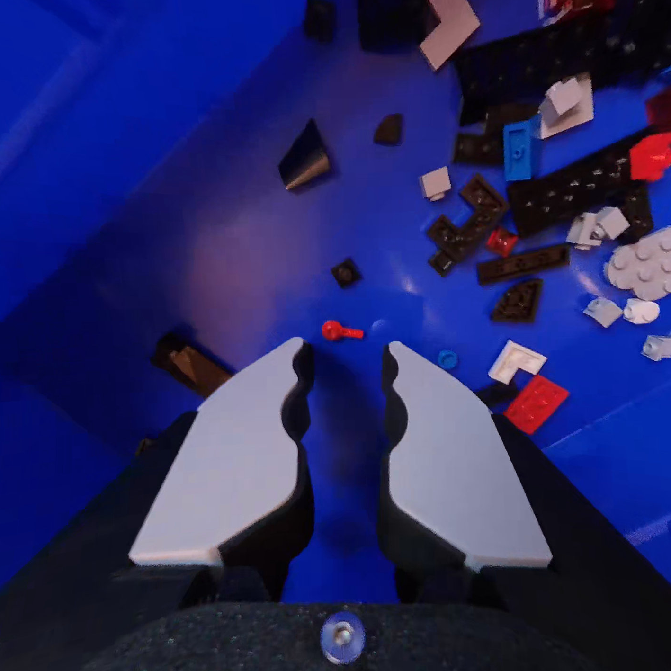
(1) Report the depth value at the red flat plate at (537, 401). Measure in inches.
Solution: 6.0 inches
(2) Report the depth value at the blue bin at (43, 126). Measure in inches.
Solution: 3.5 inches
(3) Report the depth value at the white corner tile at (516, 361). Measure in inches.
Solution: 5.8 inches
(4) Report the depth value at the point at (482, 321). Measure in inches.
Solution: 5.8 inches
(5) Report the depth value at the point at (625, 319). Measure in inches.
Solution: 5.7 inches
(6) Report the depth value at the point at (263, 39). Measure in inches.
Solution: 4.6 inches
